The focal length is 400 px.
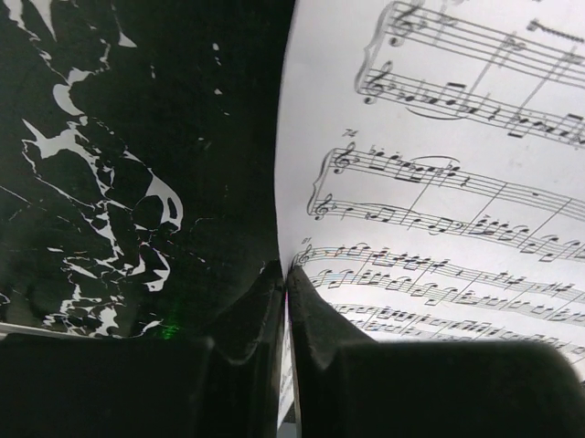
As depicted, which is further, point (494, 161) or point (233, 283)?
point (233, 283)

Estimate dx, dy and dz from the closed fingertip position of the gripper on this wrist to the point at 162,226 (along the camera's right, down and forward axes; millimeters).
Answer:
(-47, -16, 3)

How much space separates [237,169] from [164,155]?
0.92 inches

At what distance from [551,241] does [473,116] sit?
0.070 metres

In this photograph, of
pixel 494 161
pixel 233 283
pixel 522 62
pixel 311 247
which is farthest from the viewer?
pixel 233 283

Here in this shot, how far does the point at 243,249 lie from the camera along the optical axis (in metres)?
0.160

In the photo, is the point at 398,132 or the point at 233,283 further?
the point at 233,283

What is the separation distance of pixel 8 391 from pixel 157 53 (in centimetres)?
9.0

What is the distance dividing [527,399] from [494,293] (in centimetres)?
16.0

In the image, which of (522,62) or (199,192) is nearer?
(522,62)

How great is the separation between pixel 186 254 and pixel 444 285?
111 mm

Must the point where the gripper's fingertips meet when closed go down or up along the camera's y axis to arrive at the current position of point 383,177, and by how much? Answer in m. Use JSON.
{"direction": "up", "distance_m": 0.032}

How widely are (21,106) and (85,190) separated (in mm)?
34

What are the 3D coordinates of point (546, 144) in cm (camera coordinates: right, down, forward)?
(7.4, -2.2, 11.4)

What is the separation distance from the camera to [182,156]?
0.125m

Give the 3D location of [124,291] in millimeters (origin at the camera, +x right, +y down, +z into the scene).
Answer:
(-82, 35, 191)

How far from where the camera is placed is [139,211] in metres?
0.146

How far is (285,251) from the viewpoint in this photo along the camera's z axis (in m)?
0.158

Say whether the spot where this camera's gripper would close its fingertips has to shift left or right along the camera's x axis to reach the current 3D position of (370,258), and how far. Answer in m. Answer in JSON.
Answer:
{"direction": "right", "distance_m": 0.034}

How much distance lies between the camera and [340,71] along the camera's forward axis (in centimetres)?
10.1

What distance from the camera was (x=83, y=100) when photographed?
111mm

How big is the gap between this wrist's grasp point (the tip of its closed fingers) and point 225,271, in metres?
0.036

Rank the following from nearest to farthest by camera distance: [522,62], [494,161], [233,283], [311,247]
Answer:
[522,62] < [494,161] < [311,247] < [233,283]

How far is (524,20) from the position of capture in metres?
0.089

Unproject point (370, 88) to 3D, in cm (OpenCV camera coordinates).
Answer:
(2.1, -3.4, 10.4)

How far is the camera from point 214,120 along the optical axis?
0.114 metres

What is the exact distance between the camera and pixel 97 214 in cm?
14.9
